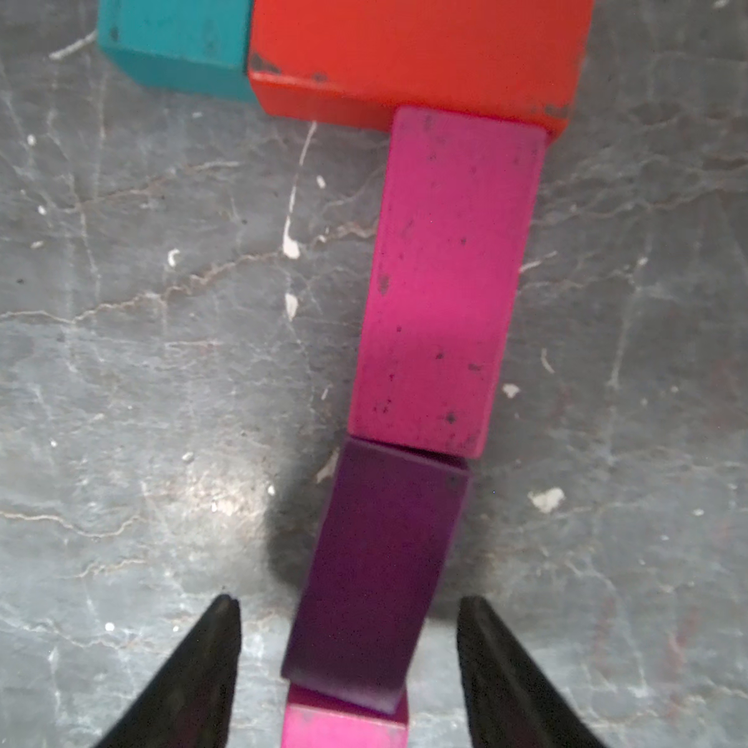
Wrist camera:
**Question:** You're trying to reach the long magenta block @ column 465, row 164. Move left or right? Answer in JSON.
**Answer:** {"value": "right"}

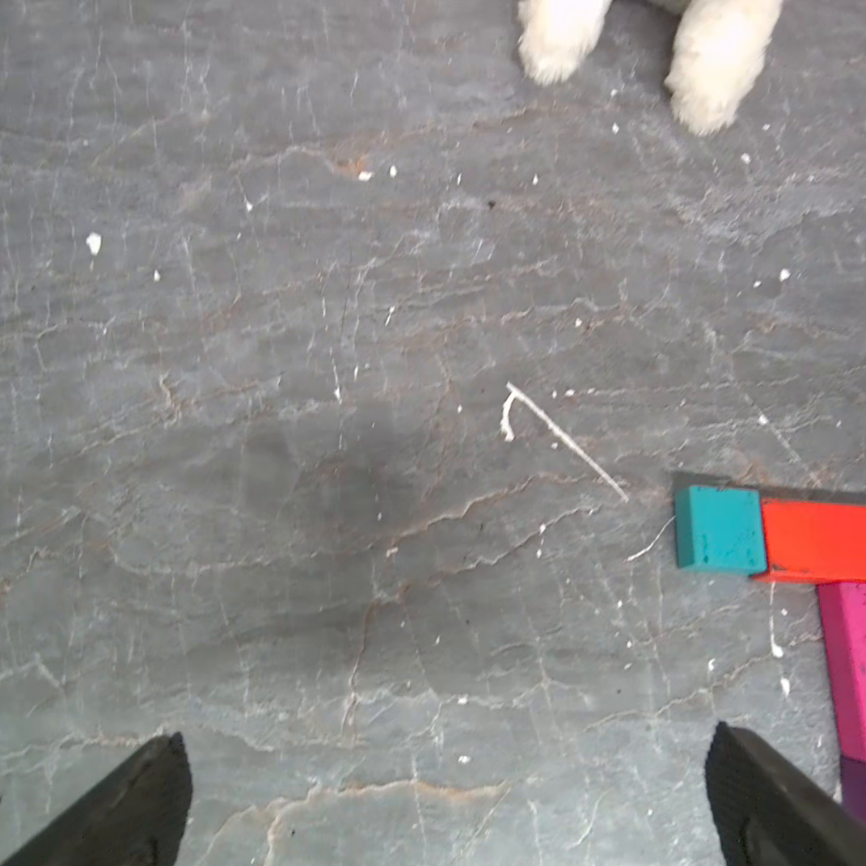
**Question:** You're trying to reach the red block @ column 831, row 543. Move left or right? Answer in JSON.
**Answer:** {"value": "right"}

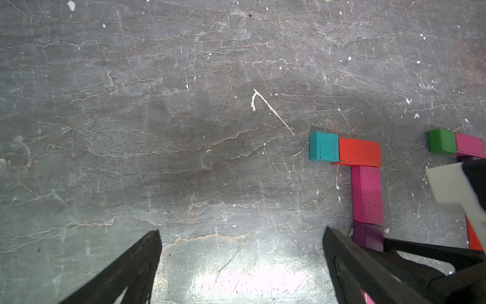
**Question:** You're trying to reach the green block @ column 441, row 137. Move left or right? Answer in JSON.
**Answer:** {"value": "right"}

